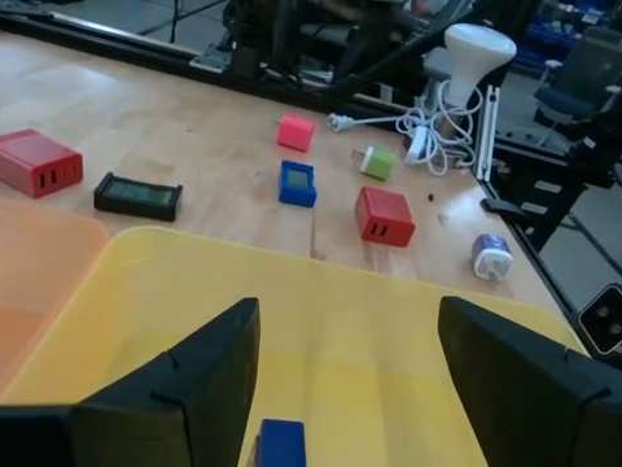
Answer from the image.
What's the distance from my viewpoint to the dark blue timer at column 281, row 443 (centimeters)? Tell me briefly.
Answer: From the lens, the dark blue timer at column 281, row 443 is about 14.2 cm away.
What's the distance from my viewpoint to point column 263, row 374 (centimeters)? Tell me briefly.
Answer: From the lens, point column 263, row 374 is about 24.0 cm away.
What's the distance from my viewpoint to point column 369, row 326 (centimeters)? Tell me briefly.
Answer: From the lens, point column 369, row 326 is about 25.0 cm away.
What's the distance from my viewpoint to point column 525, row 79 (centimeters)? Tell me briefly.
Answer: From the lens, point column 525, row 79 is about 427.8 cm away.
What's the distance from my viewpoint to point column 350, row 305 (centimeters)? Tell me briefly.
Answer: From the lens, point column 350, row 305 is about 24.3 cm away.
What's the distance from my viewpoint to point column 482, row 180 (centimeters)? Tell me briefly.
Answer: From the lens, point column 482, row 180 is about 59.1 cm away.
